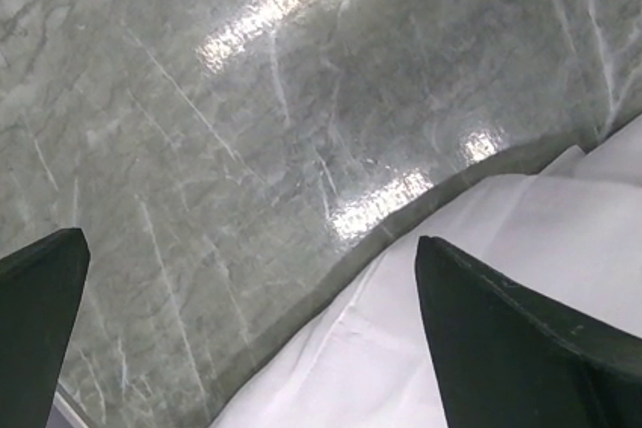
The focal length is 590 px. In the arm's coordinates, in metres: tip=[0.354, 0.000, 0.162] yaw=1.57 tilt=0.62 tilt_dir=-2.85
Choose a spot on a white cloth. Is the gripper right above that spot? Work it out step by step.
White cloth: at (635, 232)
Going straight down, the gripper lands at: (326, 124)
Error right in the picture ≈ 0.129 m
Error up in the picture ≈ -0.027 m
Picture right, in the arm's axes = (cos(yaw), sin(yaw)) = (cos(1.57), sin(1.57)) = (0.001, 1.000)
Picture up, in the arm's axes = (-sin(yaw), cos(yaw)) = (-1.000, 0.001)
Move = error right × picture right + error up × picture up = 0.129 × (0.001, 1.000) + (-0.027) × (-1.000, 0.001) = (0.027, 0.129) m
New position = tip + move = (0.354, 0.000) + (0.027, 0.129) = (0.381, 0.129) m
Distance to move = √(0.027² + 0.129²) = 0.132 m
Lined up (within 0.02 m)? 0.132 ≥ 0.02, so no
